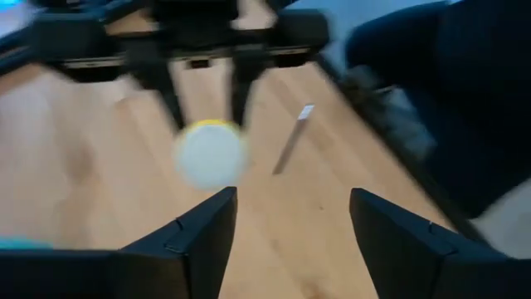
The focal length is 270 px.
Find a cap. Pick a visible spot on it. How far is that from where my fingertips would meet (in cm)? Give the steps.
Where the fingertips would meet: pixel (292, 199), depth ≈ 11.0 cm
Cap: pixel (211, 154), depth ≈ 10.5 cm
Ahead = object depth − fingertip depth = 10.5 − 11.0 = -0.5 cm
Right of the fingertips ≈ -3.2 cm
Down from the fingertips ≈ -1.8 cm
Total distance = √(ahead² + right² + down²) = √((-0.5)² + (-3.2)² + (-1.8)²) = 3.7 cm
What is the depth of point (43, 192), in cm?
44.4
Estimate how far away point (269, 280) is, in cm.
38.0
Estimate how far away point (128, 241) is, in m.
0.410
